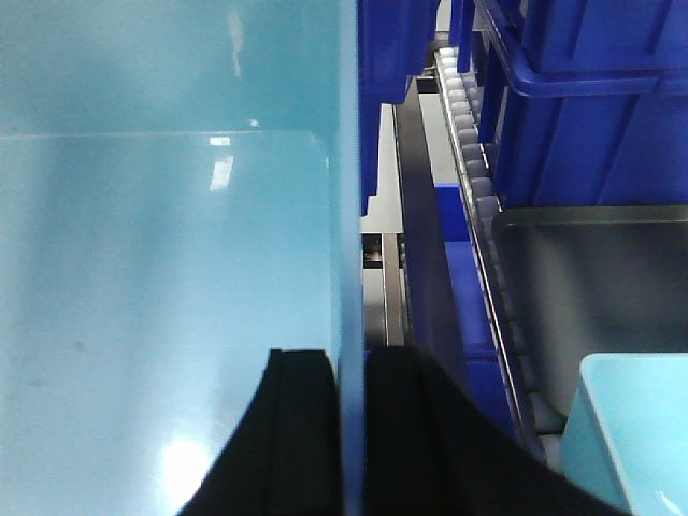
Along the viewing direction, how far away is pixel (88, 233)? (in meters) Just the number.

0.211

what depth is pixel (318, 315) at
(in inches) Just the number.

8.7

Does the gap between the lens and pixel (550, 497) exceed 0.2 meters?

nope

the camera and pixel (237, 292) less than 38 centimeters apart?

yep

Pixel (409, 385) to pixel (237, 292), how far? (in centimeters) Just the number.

11.2

